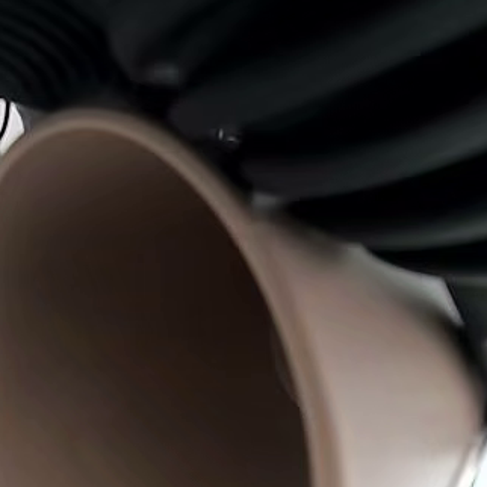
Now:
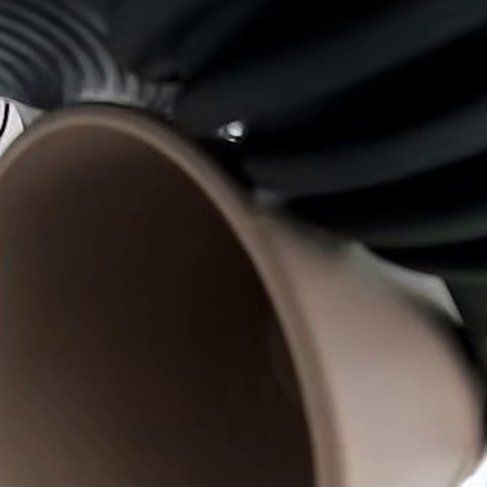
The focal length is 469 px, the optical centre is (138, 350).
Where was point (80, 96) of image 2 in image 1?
moved
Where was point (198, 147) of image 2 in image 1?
on the gripper
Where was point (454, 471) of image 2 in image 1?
on the gripper
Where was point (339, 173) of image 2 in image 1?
on the gripper
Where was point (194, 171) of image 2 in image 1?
on the gripper
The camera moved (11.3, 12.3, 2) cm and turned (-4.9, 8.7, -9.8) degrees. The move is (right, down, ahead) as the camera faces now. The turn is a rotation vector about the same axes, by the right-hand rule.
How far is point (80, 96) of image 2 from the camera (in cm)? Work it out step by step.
Match in image 1: it moved, so can't triangulate
Depth ≈ 7.7 cm
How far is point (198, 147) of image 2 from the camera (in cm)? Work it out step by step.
Match in image 1: it moves with the camera, so can't triangulate
Depth ≈ 6.2 cm
